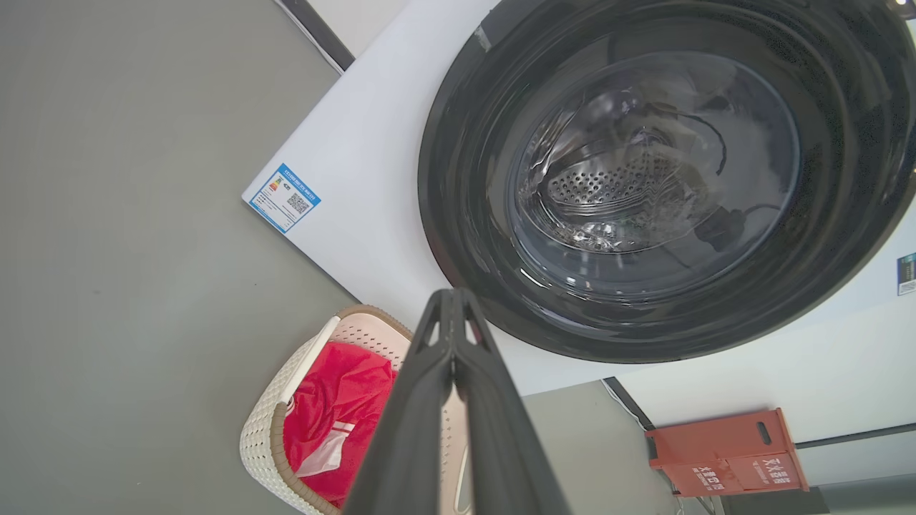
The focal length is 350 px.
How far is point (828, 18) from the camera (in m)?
0.230
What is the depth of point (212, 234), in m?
0.478
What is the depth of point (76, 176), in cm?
38.9
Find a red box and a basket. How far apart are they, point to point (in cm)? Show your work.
Red box: at (729, 451), depth ~ 113.8 cm
Basket: at (268, 435), depth ~ 30.5 cm
Offset in the image plane ~ 122.2 cm
Depth offset = 113.8 - 30.5 = 83.3 cm
Distance = sqrt(offset in the image plane**2 + depth offset**2) = sqrt(122.2**2 + 83.3**2) = 147.9 cm
